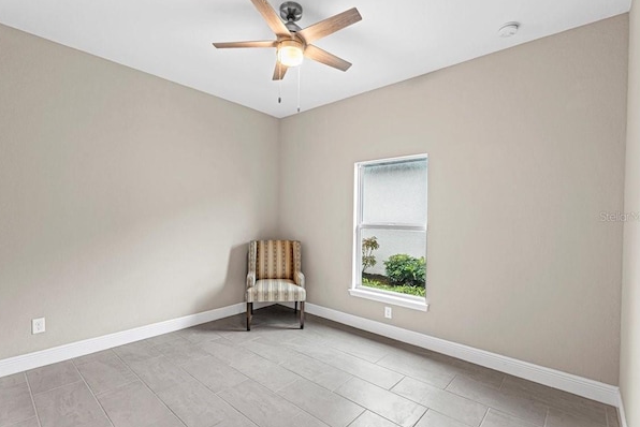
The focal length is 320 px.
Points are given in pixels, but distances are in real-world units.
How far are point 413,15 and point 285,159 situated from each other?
262 centimetres

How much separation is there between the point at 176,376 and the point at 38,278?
1.40m

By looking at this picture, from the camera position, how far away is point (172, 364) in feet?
8.84

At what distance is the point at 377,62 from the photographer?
9.80 feet

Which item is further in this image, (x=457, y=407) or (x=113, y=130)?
(x=113, y=130)

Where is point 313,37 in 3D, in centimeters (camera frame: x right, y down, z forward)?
(-5, -118, 214)

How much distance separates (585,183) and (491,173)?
24.8 inches

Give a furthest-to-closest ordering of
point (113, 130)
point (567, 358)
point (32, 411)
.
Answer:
point (113, 130) → point (567, 358) → point (32, 411)

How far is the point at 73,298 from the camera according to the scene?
2.74 m

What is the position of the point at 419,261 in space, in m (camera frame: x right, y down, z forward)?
(1.03, 0.50, 3.36)

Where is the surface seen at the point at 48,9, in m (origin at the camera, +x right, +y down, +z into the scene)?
(-1.93, -1.45, 2.23)

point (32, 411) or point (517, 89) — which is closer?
point (32, 411)

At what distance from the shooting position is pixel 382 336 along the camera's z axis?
11.3ft

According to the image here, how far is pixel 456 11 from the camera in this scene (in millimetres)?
2252

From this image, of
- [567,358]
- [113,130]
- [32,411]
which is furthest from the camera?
[113,130]

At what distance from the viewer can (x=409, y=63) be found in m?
3.00

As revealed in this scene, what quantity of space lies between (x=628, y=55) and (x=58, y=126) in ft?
14.1

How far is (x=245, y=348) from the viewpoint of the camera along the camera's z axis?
306 centimetres

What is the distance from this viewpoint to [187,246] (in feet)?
11.7

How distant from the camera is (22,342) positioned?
248 centimetres

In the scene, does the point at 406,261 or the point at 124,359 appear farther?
the point at 406,261

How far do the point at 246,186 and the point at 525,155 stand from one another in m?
3.06

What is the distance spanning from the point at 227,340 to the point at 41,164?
7.44 feet
